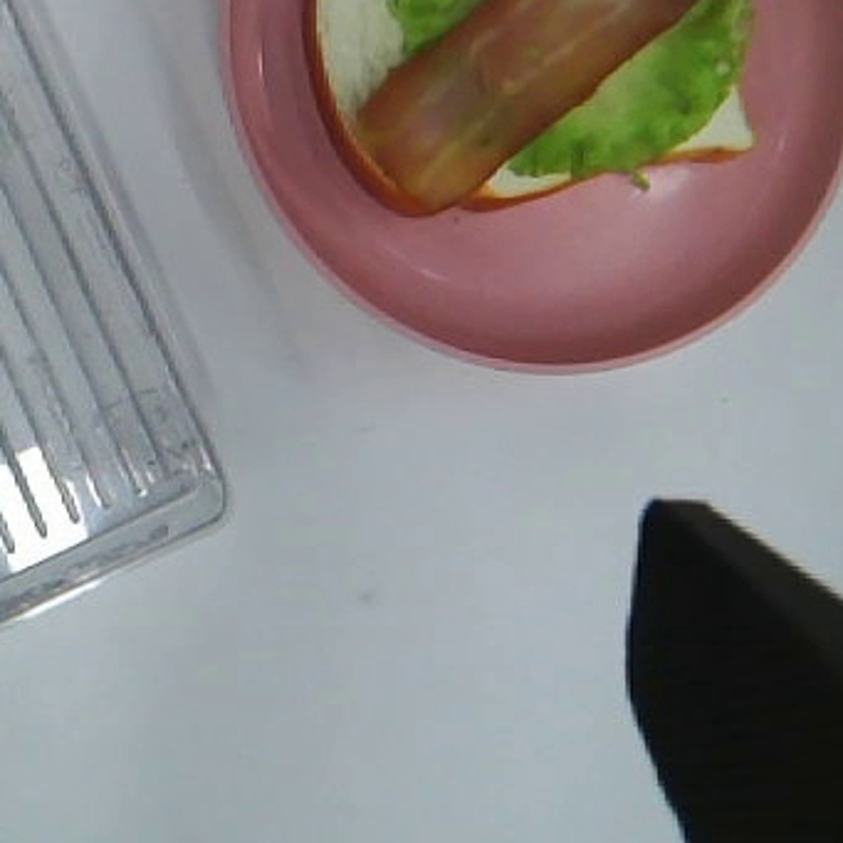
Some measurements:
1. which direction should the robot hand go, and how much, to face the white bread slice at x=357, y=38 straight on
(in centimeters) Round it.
Move the gripper 3 centimeters to the right and 1 centimeter up.
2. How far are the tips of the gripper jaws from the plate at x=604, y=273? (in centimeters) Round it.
32 centimeters.
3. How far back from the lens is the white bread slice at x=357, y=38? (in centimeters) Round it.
39 centimeters, roughly.
